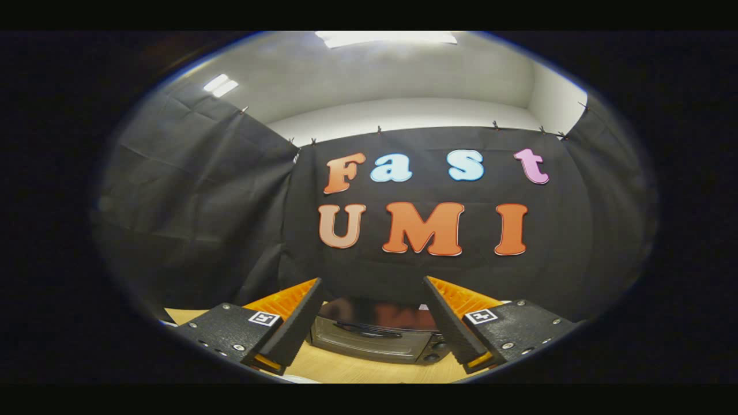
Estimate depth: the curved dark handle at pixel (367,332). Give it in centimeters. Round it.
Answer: 32 cm or so.
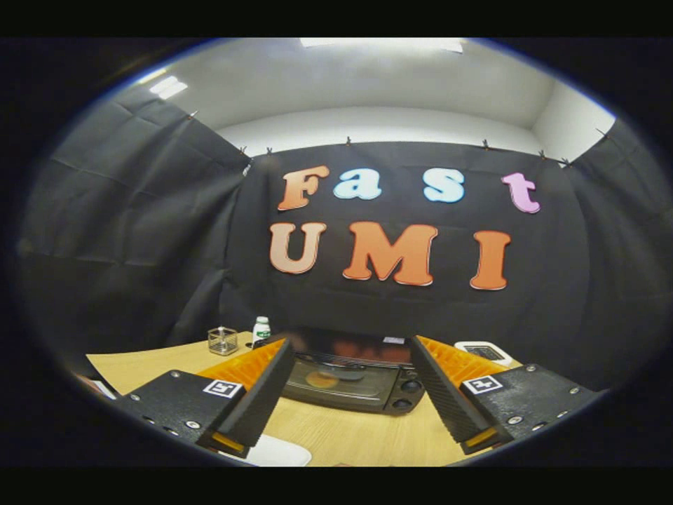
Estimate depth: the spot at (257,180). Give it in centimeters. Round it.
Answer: 122 cm or so.
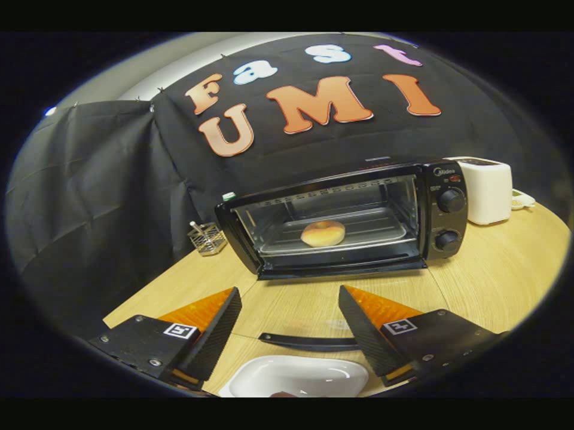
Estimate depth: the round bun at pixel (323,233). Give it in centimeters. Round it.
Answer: 30 cm or so.
